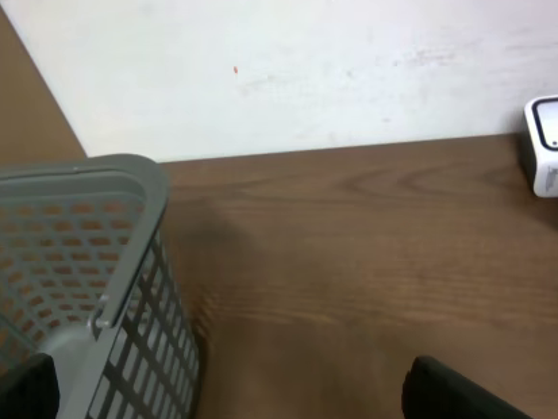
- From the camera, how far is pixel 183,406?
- 17.0 inches
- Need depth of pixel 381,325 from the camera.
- 21.1 inches
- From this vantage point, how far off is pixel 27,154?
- 27.2 inches
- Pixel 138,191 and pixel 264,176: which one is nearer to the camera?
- Pixel 138,191
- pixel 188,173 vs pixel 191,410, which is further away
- Pixel 188,173
